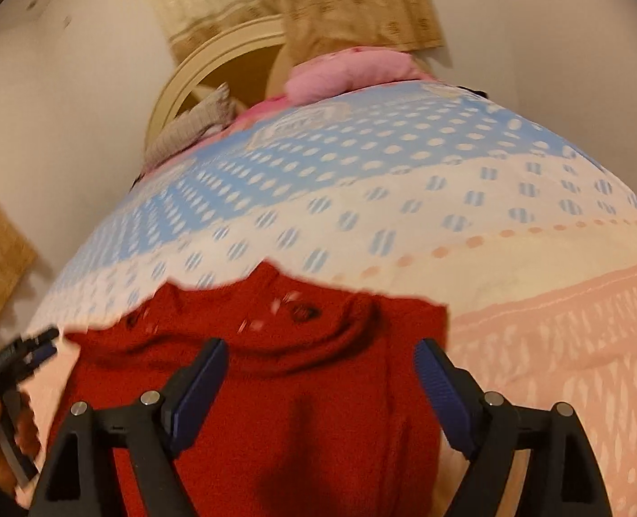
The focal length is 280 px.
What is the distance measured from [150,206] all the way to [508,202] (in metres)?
0.857

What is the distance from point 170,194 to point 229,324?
62.9 cm

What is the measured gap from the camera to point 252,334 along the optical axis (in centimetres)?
22.2

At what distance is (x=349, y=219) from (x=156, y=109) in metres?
1.831

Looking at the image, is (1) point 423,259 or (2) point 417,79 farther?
(2) point 417,79

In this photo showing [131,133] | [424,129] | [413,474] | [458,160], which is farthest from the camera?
[131,133]

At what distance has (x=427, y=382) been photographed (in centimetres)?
9.1

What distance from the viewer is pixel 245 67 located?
128.1 cm

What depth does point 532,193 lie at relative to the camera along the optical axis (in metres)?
0.240

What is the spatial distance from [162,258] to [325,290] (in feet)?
1.007

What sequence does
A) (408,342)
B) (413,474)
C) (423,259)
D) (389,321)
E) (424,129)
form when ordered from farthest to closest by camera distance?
1. (424,129)
2. (423,259)
3. (389,321)
4. (408,342)
5. (413,474)

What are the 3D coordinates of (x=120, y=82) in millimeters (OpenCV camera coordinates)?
(-1380, -1249, 1277)

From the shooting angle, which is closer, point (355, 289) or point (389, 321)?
point (389, 321)

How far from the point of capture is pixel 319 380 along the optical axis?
171mm

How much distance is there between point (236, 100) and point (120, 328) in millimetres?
1538

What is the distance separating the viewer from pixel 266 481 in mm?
121

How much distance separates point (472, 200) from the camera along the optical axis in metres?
0.264

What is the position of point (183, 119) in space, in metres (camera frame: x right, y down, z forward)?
(-0.759, -0.787, 1.296)

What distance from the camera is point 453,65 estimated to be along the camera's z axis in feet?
3.986

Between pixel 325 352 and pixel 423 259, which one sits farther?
pixel 423 259

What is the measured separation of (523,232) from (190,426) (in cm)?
28.1

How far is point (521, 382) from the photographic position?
126 millimetres

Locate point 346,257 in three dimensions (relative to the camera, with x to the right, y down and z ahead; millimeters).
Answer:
(27, -1, 264)
